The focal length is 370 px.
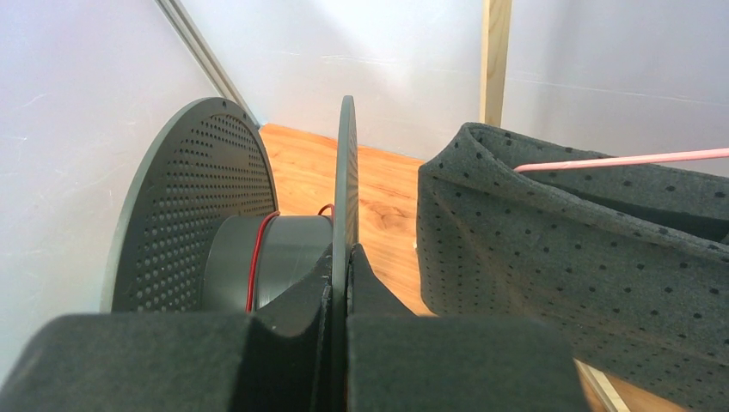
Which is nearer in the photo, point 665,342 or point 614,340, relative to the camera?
point 665,342

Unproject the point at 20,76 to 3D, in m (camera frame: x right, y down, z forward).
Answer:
(-0.534, -0.199, 0.574)

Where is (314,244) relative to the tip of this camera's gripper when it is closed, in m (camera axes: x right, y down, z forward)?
(-0.015, -0.002, 0.013)

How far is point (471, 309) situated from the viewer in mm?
498

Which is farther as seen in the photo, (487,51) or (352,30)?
(352,30)

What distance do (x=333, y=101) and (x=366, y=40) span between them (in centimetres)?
19.0

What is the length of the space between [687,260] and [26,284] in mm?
921

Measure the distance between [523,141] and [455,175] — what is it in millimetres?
51

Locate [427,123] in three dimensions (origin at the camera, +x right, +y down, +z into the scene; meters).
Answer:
(0.122, -0.148, 0.678)

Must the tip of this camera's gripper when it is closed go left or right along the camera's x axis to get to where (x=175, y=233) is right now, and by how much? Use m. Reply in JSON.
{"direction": "left", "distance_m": 0.059}

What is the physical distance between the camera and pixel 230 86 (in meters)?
0.887

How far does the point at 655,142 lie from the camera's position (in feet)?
1.607

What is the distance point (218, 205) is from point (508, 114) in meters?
0.521

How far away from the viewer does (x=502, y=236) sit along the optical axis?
29.7cm

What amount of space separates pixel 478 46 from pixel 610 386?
470mm

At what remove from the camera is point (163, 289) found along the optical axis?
4.78 inches

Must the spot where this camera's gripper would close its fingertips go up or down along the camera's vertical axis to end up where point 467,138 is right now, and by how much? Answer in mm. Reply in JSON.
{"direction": "up", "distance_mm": 64}

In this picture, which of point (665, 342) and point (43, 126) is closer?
point (665, 342)

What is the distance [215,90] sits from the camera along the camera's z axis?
34.69 inches

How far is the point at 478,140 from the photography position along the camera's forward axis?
0.872 ft

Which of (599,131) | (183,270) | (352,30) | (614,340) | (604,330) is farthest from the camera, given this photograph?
(352,30)

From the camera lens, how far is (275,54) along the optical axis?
0.718m

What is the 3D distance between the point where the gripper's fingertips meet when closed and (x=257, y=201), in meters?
0.082

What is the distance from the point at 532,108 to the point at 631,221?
377 millimetres

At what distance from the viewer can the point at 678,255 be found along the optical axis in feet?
0.791

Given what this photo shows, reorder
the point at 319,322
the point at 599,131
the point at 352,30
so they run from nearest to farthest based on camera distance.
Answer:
the point at 319,322 < the point at 599,131 < the point at 352,30

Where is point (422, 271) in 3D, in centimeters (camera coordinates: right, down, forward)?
(7.9, 8.8, 47.7)
